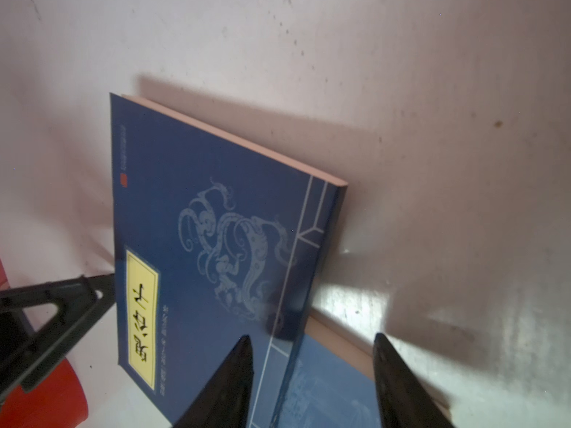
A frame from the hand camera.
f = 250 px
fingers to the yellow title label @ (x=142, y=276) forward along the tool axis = 5 cm
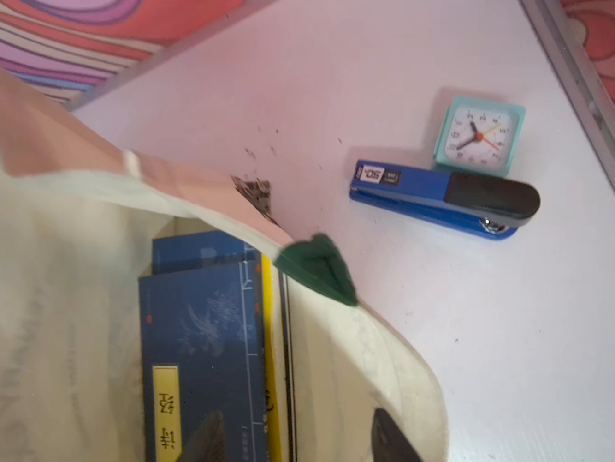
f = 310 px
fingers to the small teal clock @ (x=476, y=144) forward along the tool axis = 23 cm
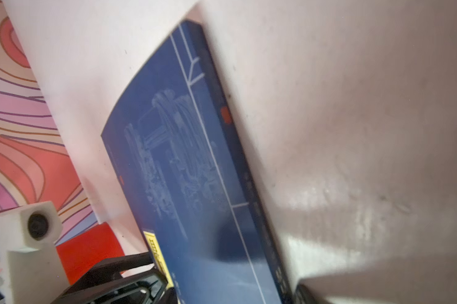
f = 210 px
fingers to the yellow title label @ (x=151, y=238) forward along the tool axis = 7 cm
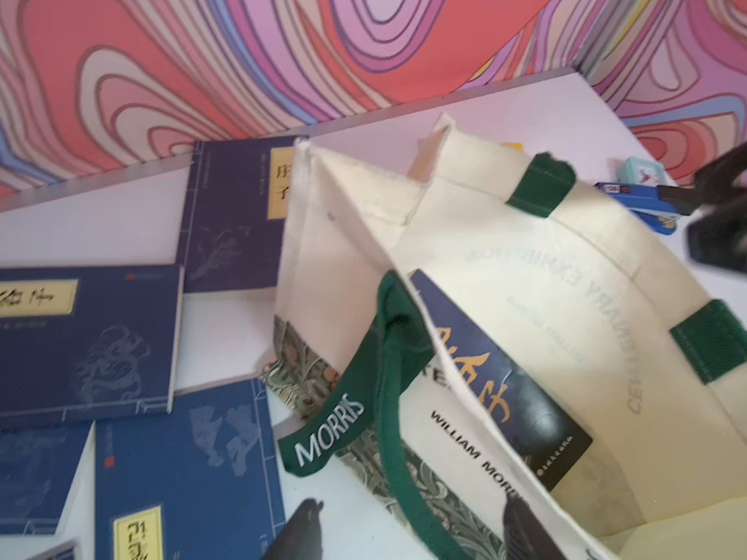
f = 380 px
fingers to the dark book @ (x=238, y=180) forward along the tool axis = 37 cm
